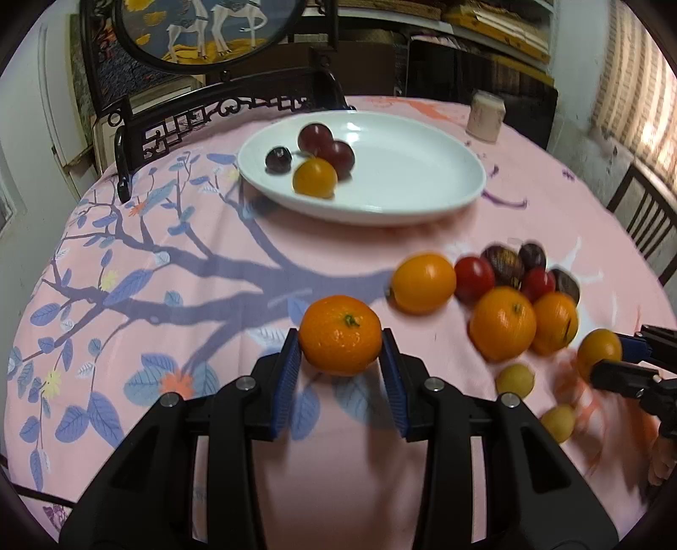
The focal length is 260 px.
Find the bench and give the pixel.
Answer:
(125,152)

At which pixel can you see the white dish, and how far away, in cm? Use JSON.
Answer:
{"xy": [415, 169], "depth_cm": 26.8}

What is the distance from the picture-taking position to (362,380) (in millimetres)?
130

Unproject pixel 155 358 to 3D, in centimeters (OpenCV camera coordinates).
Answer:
(-11.7, 5.7, 12.8)

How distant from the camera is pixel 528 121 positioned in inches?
45.93

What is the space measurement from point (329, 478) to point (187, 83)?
123.5cm

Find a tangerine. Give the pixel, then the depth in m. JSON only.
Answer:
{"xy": [341, 334], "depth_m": 0.102}

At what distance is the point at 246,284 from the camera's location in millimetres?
168

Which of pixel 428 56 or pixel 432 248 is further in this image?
pixel 428 56

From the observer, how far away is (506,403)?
0.202 ft

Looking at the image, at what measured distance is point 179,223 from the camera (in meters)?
0.211

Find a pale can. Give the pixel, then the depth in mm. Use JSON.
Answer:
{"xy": [487, 115], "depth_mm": 345}

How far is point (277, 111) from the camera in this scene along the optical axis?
1.260 feet

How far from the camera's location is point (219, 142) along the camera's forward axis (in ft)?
1.066

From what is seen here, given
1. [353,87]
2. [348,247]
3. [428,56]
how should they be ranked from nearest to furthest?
[348,247] < [353,87] < [428,56]

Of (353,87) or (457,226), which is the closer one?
(457,226)

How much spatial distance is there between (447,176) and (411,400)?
25.5cm

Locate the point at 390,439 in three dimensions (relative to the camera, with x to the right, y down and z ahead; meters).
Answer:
(0.026, 0.086, 0.109)

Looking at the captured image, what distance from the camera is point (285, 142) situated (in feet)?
0.941

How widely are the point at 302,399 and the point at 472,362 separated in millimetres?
100

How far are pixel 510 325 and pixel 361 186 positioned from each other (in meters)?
0.177
